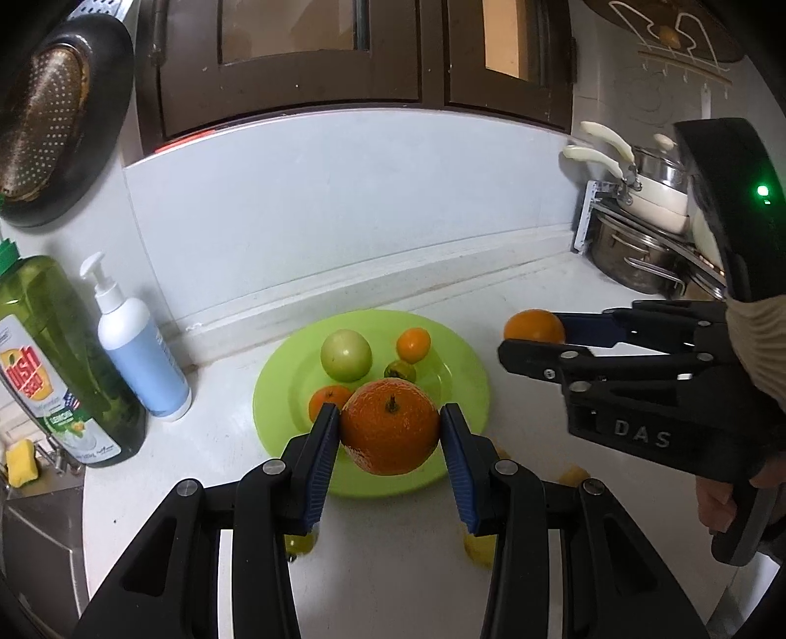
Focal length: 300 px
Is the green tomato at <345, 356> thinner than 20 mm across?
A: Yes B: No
B

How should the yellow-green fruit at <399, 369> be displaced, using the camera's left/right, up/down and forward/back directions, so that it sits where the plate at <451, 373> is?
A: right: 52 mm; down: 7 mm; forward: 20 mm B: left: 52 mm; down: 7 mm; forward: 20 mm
A

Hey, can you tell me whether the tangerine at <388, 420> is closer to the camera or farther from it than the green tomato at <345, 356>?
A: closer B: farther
A

